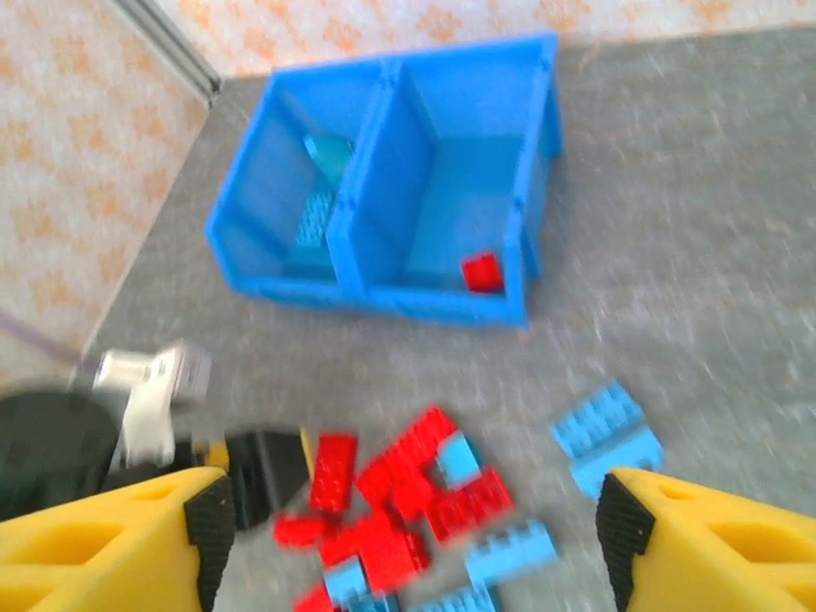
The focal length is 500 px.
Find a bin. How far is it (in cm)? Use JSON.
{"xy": [383, 296], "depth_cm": 43.7}
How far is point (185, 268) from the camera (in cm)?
63.2
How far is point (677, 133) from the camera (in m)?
0.46
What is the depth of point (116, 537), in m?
0.07
